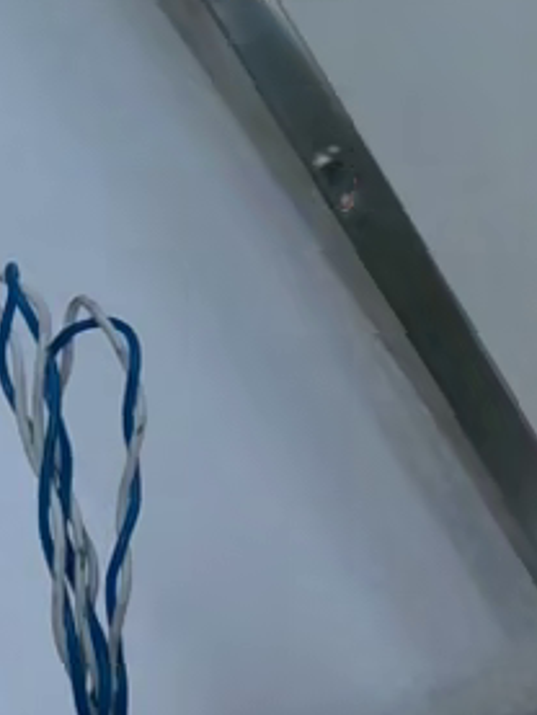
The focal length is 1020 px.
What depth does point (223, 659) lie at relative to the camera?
9.35 inches

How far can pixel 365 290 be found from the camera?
237 millimetres

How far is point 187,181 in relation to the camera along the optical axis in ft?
0.761

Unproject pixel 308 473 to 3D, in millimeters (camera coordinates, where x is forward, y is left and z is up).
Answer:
(237, -9, -27)

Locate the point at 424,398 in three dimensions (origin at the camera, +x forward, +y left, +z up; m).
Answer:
(0.239, -0.035, -0.010)

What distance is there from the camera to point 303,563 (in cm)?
23.8

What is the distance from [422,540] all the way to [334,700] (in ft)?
0.143

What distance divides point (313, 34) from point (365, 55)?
1.2 centimetres

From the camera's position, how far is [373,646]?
0.787ft

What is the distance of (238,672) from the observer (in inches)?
9.36

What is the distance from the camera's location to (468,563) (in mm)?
241

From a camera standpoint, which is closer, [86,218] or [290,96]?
[290,96]

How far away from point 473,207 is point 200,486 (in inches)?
3.44

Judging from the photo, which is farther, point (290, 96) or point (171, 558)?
point (171, 558)

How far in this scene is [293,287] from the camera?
0.771 feet

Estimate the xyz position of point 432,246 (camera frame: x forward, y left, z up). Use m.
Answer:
(0.242, -0.036, 0.024)

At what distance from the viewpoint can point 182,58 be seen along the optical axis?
9.06 inches

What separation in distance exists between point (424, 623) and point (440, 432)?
0.148 ft

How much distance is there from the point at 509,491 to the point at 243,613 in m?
0.068
